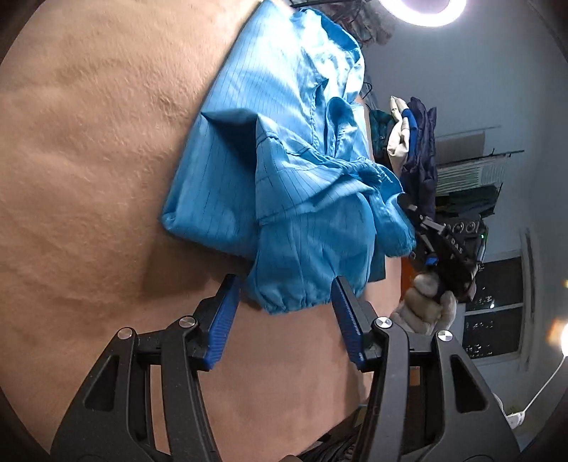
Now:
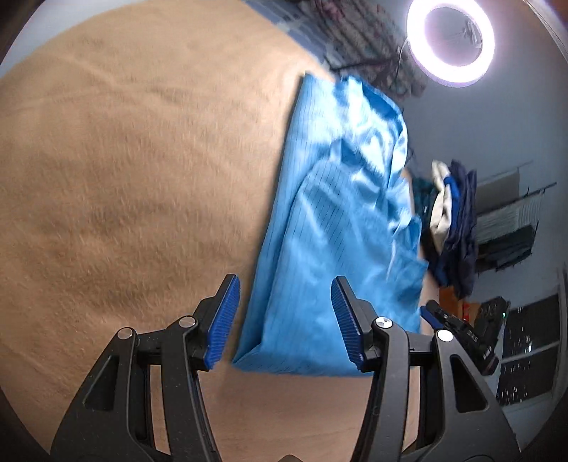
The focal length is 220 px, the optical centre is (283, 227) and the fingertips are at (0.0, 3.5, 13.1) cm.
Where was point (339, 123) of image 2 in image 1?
[293, 40]
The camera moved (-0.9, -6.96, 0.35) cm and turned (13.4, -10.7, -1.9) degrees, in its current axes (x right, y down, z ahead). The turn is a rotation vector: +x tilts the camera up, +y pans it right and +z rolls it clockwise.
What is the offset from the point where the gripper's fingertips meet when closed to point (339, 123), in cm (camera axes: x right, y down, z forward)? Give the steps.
Match in image 1: (293, 40)
Lens distortion: too large to triangulate
Estimated depth ≈ 27.9 cm
Right of the camera ≈ 7.8 cm
Down from the camera ≈ -14.7 cm
Offset = (right, down, depth) − fingertips = (7.8, -14.7, 27.9) − (0.0, 3.5, 13.1) = (7.8, -18.2, 14.8) cm
Between the fingers? no
